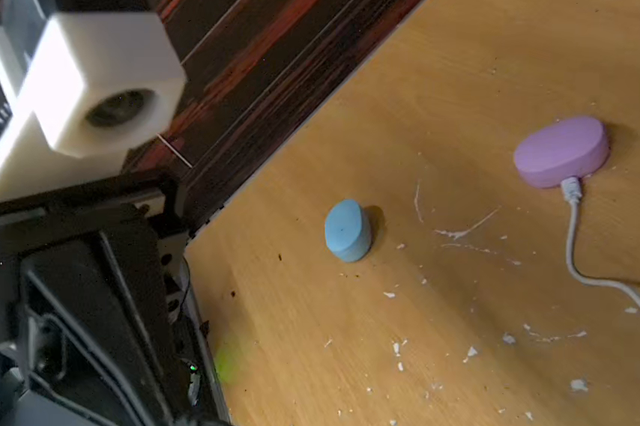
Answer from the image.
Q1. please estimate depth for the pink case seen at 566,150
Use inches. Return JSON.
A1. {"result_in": 14.1}

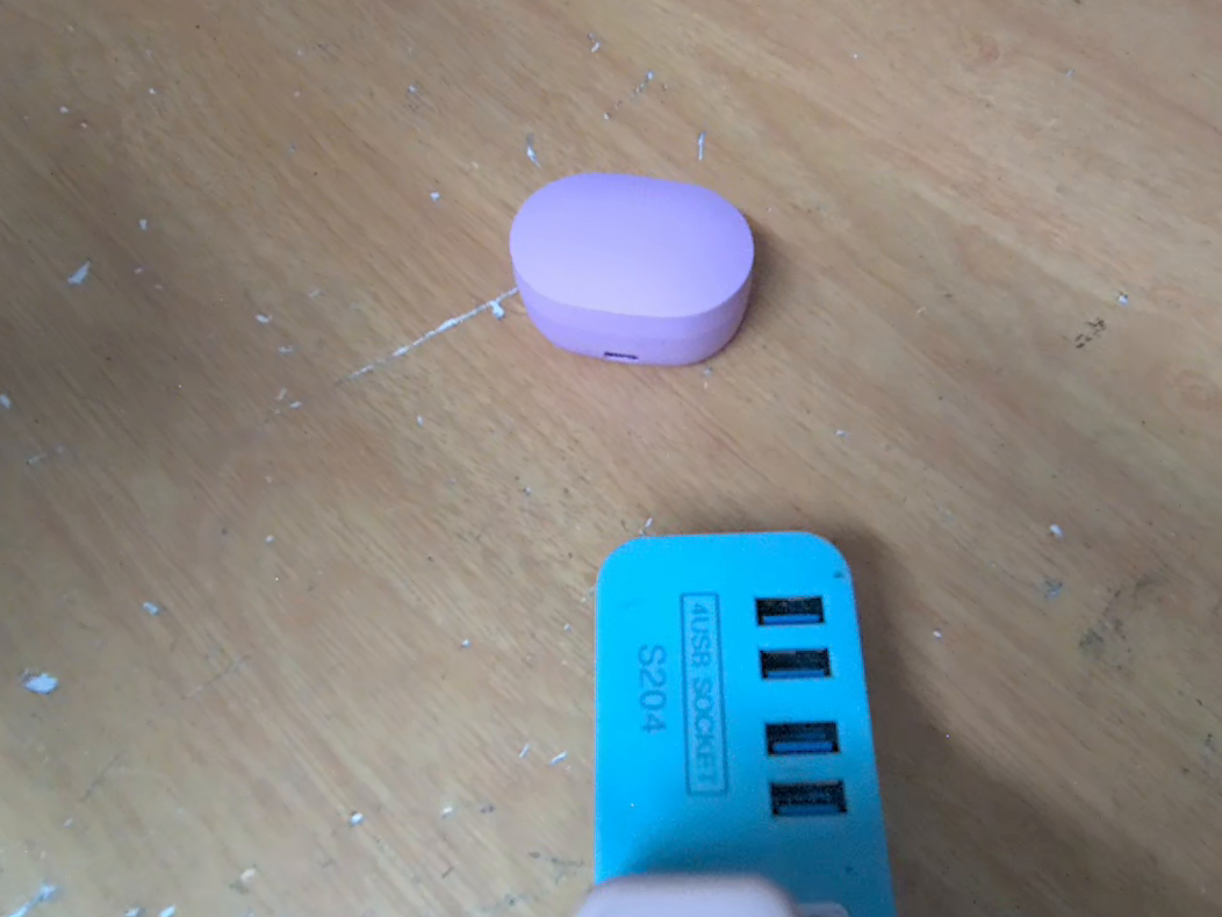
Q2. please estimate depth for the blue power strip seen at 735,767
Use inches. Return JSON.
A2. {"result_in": 5.1}

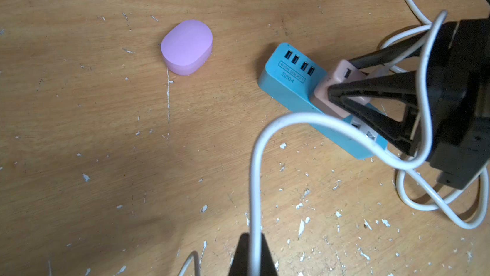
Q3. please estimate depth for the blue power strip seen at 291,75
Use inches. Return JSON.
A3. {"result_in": 8.4}

